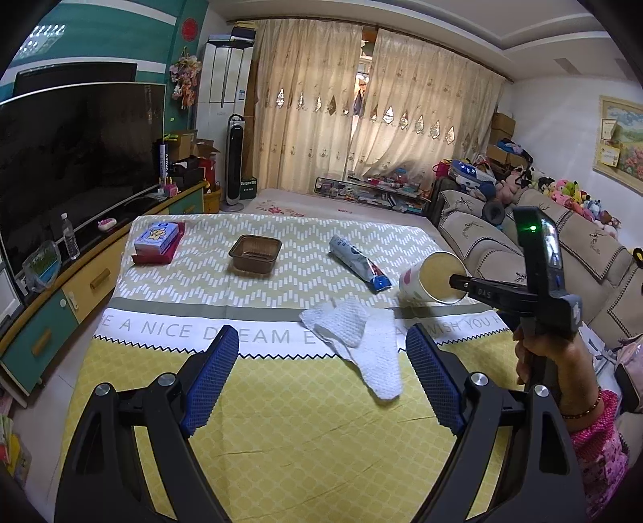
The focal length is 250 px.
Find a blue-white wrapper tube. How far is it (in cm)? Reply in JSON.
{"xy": [358, 262], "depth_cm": 38.5}
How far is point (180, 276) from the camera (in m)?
0.316
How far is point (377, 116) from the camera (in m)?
2.415
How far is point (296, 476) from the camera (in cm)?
13.9
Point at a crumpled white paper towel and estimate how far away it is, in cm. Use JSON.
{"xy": [362, 342], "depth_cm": 26.5}
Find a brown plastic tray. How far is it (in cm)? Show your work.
Location: (255, 254)
Edge pixels: (230, 249), (277, 258)
Size in pixels = √((277 − 230)² + (258 − 249)²) = 48 px
Physical size ≈ 7.2 cm
Depth = focal length × physical size / size in pixels = 250 × 7.2 / 48 = 37.5 cm
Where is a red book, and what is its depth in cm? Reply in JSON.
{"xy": [166, 255], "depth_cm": 33.1}
